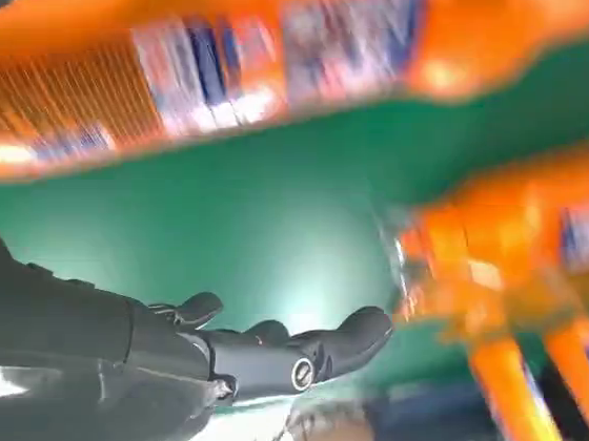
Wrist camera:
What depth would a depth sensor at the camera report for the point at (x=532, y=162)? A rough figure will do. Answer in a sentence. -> It's about 32 cm away.
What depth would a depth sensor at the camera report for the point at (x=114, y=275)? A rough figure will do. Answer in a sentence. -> It's about 36 cm away.
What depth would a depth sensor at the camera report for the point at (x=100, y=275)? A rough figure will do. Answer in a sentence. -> It's about 36 cm away.
